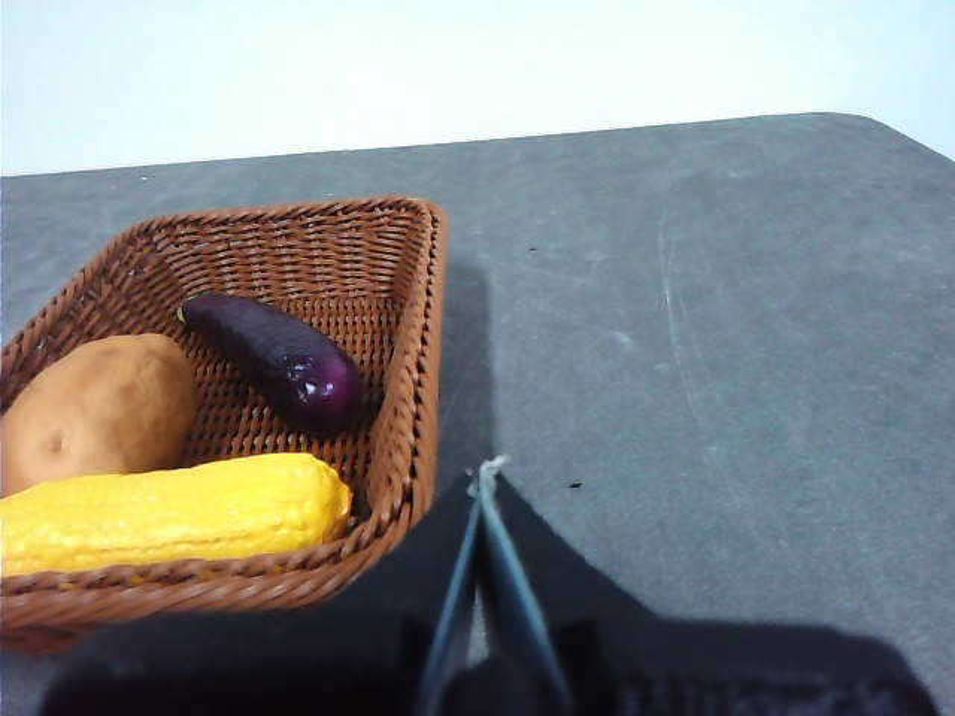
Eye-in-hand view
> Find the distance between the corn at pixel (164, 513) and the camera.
21.7 centimeters
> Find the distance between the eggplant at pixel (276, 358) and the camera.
30.2 centimeters
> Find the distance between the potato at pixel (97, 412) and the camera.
25.0 centimeters
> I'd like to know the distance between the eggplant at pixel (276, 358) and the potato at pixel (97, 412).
7.4 centimeters
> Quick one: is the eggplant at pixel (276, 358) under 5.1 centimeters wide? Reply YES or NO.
YES
